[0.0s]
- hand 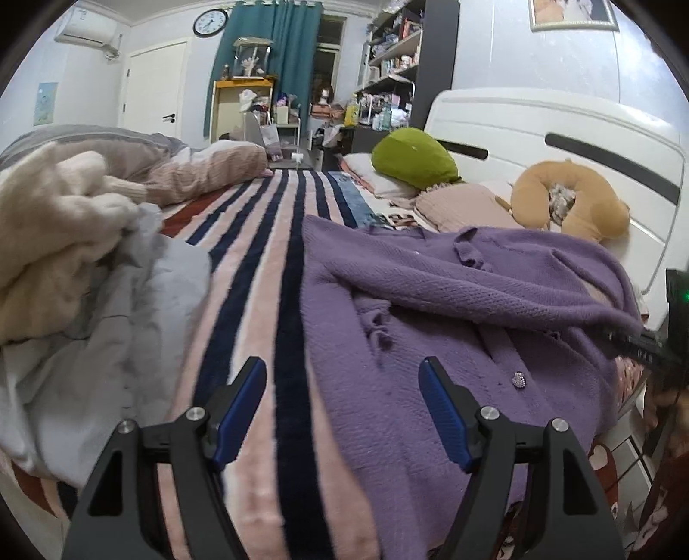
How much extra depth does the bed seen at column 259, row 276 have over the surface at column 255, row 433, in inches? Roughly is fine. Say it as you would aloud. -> Eight inches.
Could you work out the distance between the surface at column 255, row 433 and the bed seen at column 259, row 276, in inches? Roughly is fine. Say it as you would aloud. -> Ten inches.
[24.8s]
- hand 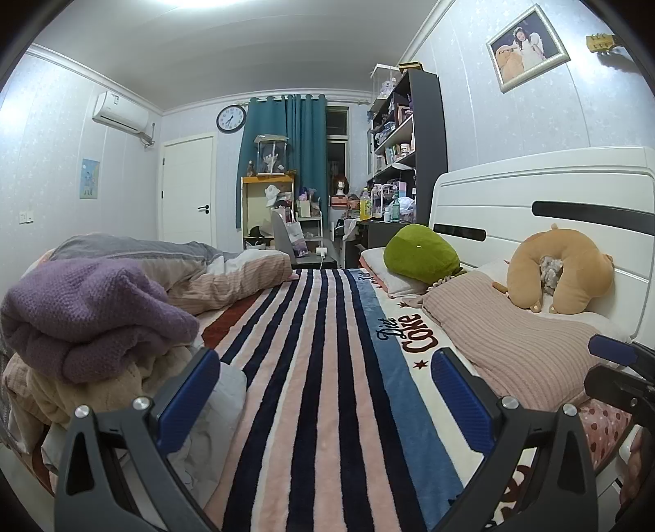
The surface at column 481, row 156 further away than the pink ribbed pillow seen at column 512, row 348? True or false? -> True.
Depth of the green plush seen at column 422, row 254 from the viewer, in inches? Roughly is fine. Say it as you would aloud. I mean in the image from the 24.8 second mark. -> Thirty-seven inches.
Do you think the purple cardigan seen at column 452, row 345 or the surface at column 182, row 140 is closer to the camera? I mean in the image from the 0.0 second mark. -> The purple cardigan seen at column 452, row 345.
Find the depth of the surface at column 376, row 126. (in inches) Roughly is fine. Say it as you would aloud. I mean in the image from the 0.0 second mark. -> Fifty-six inches.
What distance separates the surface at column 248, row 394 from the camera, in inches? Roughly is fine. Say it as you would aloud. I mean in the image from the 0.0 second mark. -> Four inches.
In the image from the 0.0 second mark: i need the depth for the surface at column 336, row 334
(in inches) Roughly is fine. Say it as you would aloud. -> Ten inches.
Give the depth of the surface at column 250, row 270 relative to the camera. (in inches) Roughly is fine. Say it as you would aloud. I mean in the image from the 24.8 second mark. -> Thirty-nine inches.
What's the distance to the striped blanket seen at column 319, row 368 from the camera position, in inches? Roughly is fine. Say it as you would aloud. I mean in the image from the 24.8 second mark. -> Twenty-one inches.
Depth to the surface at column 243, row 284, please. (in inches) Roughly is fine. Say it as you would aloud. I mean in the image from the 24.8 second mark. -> Thirty-seven inches.
